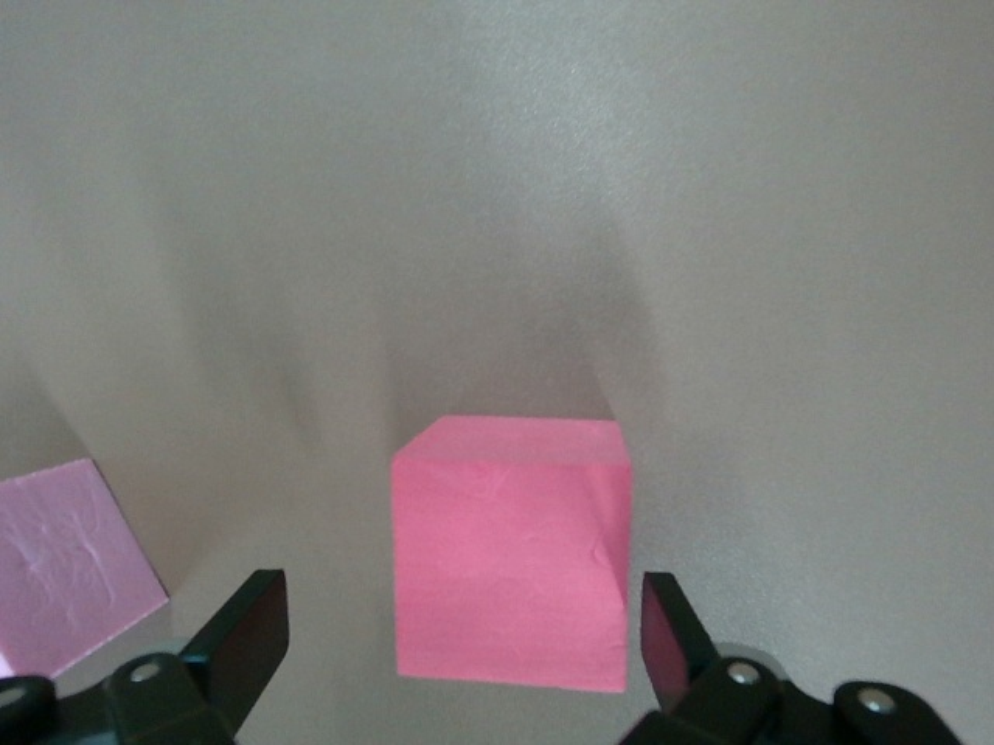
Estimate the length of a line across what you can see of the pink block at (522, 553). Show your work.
Physical size ≈ 5.8 cm
Edges: (394, 550), (627, 556)
Size in the image = √((627 - 394)² + (556 - 550)²) = 233 px
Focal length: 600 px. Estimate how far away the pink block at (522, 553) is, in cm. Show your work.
Depth = focal length × physical size / size in the image = 600 × 5.8 / 233 = 14.9 cm
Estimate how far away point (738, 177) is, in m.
0.187
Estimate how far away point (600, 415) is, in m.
0.200
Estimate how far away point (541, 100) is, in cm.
19.1
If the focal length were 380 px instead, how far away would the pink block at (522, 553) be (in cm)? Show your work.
Depth = focal length × physical size / size in the image = 380 × 5.8 / 233 = 9.5 cm
